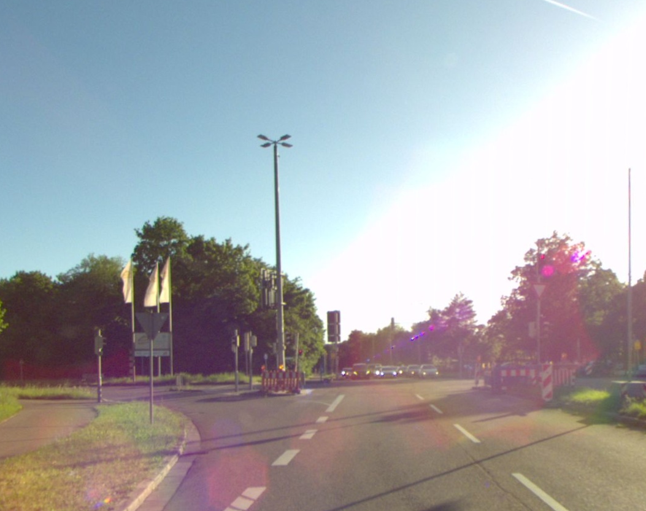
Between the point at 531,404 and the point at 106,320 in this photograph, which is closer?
the point at 531,404

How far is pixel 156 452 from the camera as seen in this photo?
10.1 metres

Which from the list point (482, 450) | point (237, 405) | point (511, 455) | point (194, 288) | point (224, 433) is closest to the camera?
point (511, 455)

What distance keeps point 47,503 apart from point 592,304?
71.3 metres

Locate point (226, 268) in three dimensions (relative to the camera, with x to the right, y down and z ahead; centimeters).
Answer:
(-1125, 182, 6811)

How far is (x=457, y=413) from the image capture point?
52.0ft

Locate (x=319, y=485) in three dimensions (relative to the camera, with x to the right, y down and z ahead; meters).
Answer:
(-0.04, 3.12, 7.19)

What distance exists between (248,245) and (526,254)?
35332 mm

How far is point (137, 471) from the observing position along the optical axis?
8354 mm

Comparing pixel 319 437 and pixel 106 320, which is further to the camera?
pixel 106 320

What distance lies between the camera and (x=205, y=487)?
24.4ft

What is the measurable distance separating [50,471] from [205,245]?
69.8 metres

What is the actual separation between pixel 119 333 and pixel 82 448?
220ft

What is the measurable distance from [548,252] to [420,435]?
65275 mm

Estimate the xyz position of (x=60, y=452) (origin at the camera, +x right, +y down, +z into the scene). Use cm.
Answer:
(-483, 364, 1003)

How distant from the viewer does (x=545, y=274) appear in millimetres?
67930

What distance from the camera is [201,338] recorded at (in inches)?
2678

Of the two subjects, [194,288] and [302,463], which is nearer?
[302,463]

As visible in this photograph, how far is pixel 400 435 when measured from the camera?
11888mm

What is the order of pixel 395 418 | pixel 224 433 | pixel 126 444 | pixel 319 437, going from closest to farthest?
pixel 126 444
pixel 319 437
pixel 224 433
pixel 395 418

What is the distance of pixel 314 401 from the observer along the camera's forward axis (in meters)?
21.9

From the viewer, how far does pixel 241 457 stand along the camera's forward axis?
9.75 metres

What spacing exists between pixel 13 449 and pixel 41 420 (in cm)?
659
